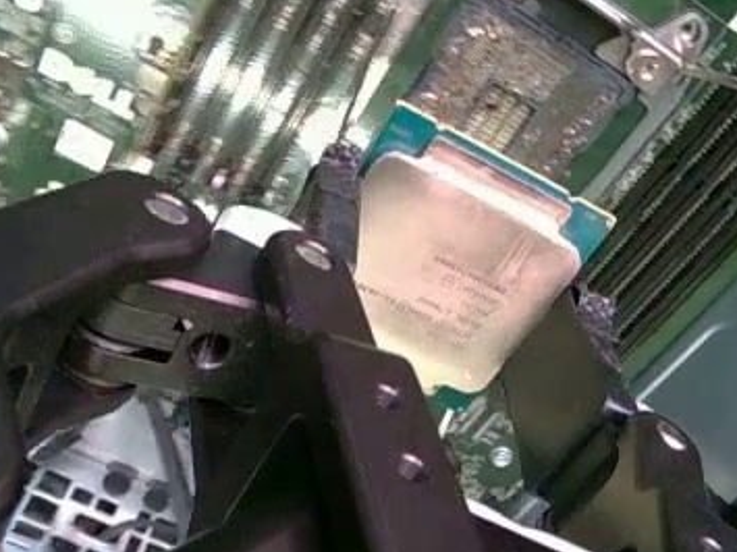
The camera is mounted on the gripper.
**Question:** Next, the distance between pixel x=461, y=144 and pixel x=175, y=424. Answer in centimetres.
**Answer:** 16.8 cm

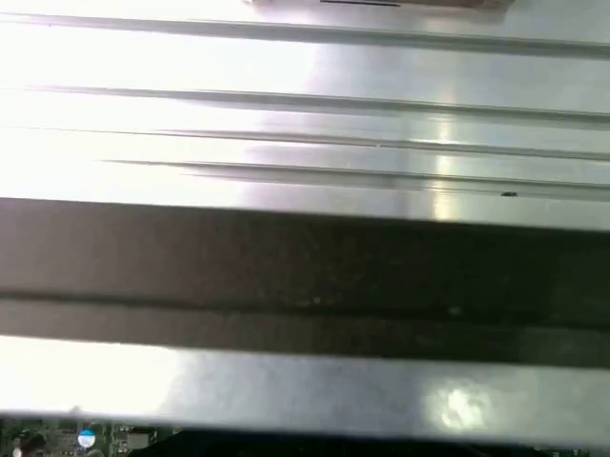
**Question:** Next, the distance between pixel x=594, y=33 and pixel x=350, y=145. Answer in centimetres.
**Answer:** 15.1 cm

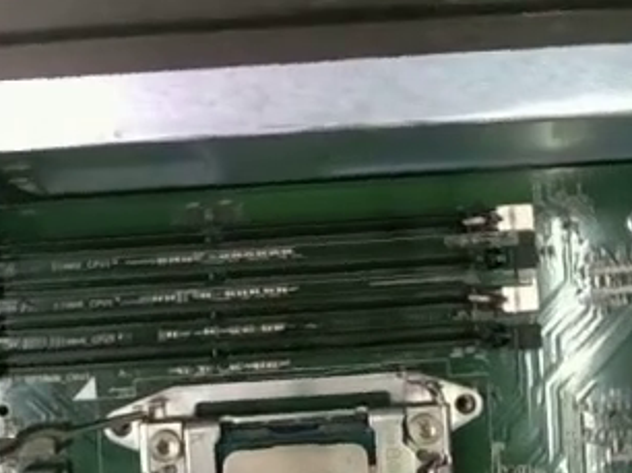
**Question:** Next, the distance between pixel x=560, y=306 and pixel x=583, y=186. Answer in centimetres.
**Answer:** 3.4 cm

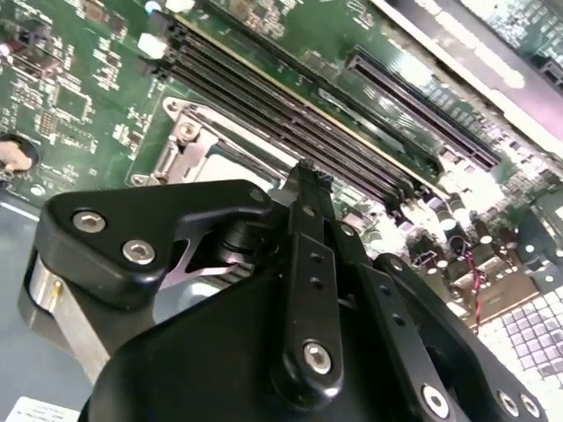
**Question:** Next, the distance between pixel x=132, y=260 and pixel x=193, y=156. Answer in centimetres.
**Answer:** 12.1 cm

